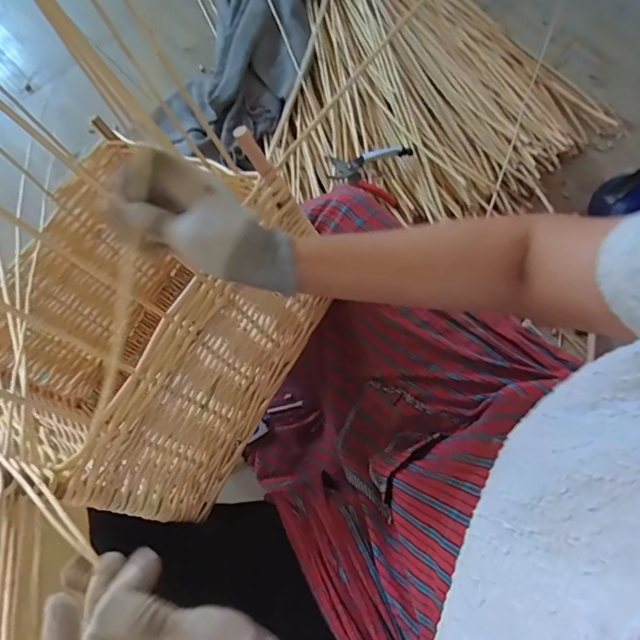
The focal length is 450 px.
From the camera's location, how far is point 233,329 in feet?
1.73

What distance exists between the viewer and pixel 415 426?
21.32 inches

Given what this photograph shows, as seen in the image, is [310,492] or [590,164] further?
[590,164]

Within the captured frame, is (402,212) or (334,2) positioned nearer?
(402,212)

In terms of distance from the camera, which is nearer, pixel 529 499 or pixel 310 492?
pixel 529 499

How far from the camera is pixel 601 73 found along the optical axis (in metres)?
1.12

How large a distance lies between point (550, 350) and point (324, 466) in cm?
44.0

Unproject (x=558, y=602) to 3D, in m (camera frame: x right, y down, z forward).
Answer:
(0.116, 0.137, 0.219)

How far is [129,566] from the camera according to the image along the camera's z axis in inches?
11.90

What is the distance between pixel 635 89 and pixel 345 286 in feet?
3.93

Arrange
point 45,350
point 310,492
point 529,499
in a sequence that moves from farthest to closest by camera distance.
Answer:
point 45,350 → point 310,492 → point 529,499

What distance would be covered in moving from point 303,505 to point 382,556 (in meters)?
0.11

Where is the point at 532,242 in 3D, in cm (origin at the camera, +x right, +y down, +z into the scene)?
(16.2, -5.9, 34.3)

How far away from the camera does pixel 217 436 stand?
1.781 feet

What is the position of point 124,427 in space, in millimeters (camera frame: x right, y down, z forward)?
(-192, 105, 442)

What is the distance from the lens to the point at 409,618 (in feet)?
1.40

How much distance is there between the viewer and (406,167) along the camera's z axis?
974 millimetres

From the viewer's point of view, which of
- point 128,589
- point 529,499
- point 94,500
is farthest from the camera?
point 94,500

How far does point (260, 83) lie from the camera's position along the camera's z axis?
1.01m

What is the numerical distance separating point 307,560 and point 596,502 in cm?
34.7

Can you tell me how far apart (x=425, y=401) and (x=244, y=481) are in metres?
0.44

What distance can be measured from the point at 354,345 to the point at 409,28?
848 millimetres

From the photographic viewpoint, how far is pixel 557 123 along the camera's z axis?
1012 mm
